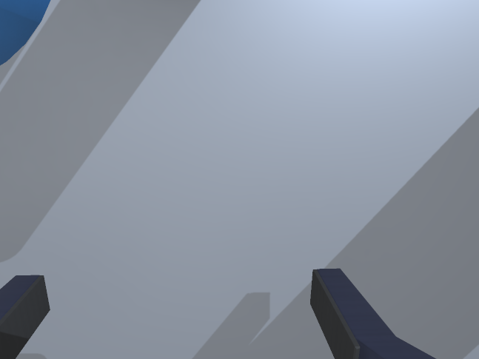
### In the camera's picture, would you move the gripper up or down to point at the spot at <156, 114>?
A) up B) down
A

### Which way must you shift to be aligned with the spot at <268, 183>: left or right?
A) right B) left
A

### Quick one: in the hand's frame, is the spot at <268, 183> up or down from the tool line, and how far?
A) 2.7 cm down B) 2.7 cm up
B

